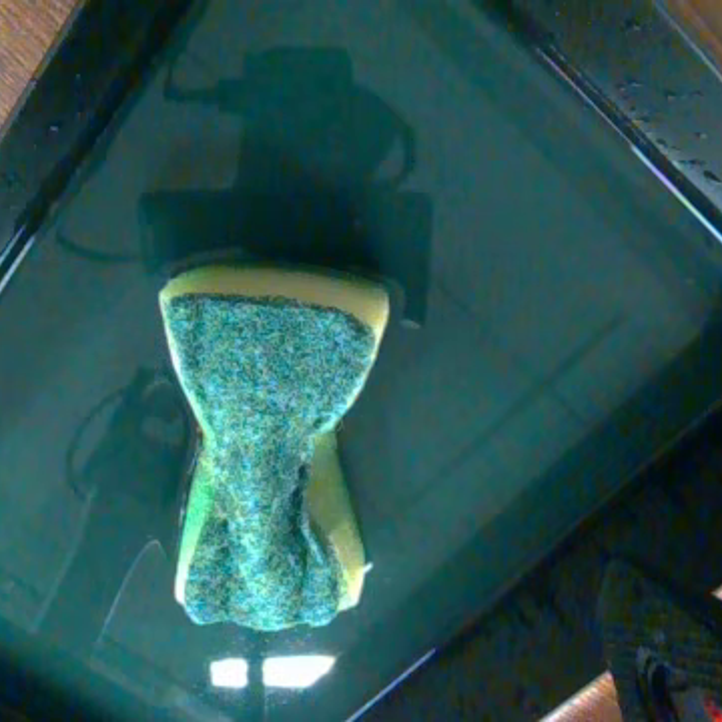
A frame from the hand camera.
The arm brings its fingertips to the black tray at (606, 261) by translating the gripper 84 mm to the right, 21 mm up and 93 mm forward.
For the fingertips to be even with the green-and-yellow sponge, the arm must advance 62 mm.
